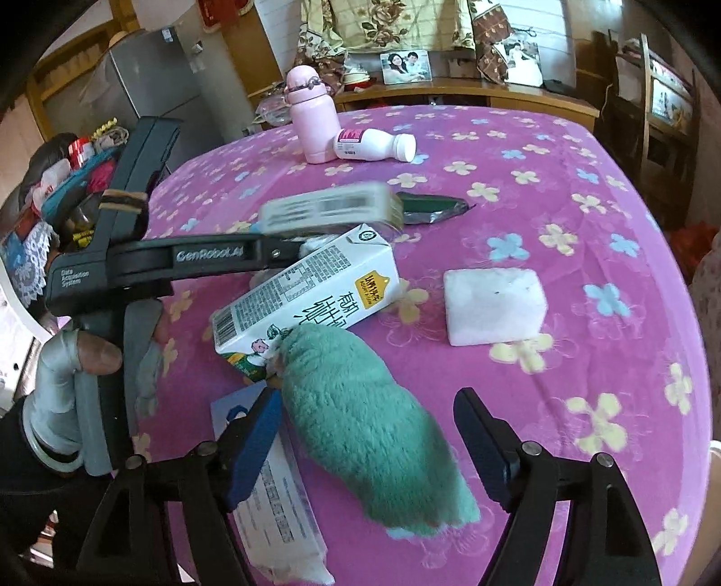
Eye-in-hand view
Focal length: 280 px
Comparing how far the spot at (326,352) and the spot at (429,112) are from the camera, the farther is the spot at (429,112).
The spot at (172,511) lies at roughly 13.4 centimetres from the camera.
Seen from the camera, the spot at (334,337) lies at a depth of 13.6 centimetres.
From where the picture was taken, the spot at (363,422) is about 10.1 centimetres away.
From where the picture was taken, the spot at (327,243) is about 17.0 centimetres away.
